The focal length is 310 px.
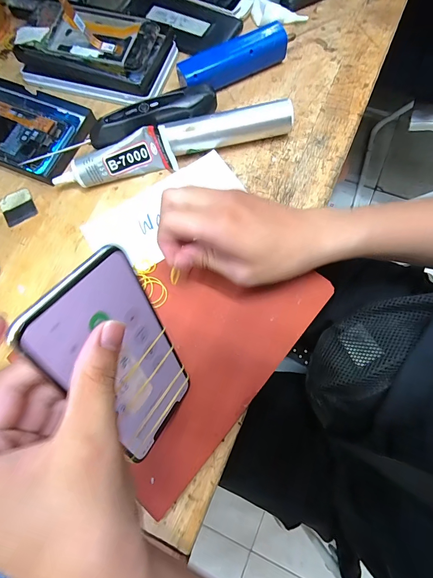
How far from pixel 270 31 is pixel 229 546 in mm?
1111

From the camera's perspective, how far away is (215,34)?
0.400 meters

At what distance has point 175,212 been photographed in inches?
9.75

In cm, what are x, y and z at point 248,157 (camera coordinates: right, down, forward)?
(3.6, -14.8, 35.2)

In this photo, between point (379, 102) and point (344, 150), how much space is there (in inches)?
45.42

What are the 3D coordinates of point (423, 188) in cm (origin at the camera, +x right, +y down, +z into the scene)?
(75.7, -36.9, 114.7)

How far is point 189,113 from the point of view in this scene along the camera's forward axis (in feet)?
1.122

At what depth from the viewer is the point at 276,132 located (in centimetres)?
34.5

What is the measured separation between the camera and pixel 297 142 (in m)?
0.354

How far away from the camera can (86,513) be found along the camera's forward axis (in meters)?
0.133

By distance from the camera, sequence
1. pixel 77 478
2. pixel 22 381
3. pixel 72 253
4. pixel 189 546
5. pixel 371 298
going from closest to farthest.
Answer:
pixel 77 478
pixel 22 381
pixel 189 546
pixel 72 253
pixel 371 298

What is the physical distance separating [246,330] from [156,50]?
0.354 metres

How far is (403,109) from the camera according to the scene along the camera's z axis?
1.175 m

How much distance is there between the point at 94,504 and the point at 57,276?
0.241 m

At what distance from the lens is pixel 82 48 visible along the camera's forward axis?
0.367m

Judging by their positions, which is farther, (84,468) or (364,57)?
(364,57)

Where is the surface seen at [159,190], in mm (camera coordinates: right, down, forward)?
(-62, -106, 340)

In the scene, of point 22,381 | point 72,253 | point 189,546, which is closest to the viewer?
point 22,381

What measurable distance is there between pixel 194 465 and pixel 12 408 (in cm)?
16.2

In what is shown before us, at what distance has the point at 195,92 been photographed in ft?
1.117

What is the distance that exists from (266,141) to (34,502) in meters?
0.365

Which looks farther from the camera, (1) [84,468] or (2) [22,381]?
(2) [22,381]

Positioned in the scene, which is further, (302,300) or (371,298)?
(371,298)
